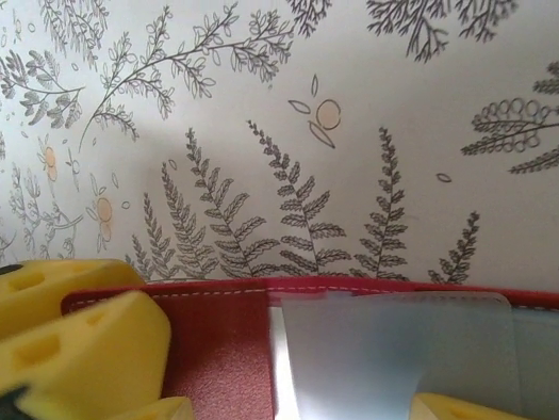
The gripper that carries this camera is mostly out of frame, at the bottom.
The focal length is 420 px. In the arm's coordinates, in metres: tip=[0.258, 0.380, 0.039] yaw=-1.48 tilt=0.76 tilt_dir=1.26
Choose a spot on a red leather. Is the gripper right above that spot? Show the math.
Red leather: pixel (219, 356)
Going straight down, the gripper lands at: (343, 387)
Gap right in the picture: about -0.040 m
Gap up in the picture: about 0.000 m
Picture right, in the arm's axes = (cos(yaw), sin(yaw)) = (cos(-1.48), sin(-1.48)) = (0.091, -0.996)
Picture up, in the arm's axes = (-sin(yaw), cos(yaw)) = (0.996, 0.091)
Move = gap right * picture right + gap up * picture up = -0.040 * (0.091, -0.996) + 0.000 * (0.996, 0.091) = (-0.004, 0.040) m
Goal = tip + move = (0.258, 0.380) + (-0.004, 0.040) = (0.254, 0.420) m
Distance to move = sqrt((-0.004)^2 + 0.040^2) = 0.040 m
Lined up (within 0.02 m)? 0.040 >= 0.02, so no
